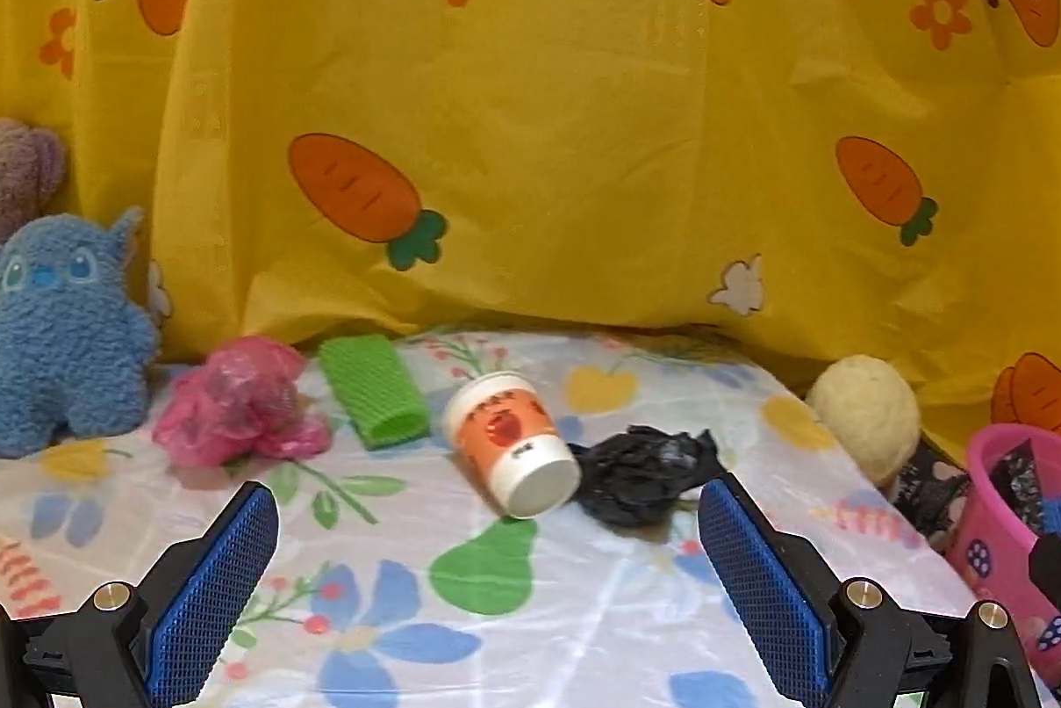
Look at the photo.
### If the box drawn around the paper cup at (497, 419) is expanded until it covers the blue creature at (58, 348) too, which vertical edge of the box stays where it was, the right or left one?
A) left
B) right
B) right

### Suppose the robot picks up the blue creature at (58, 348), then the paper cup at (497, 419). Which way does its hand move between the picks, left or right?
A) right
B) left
A) right

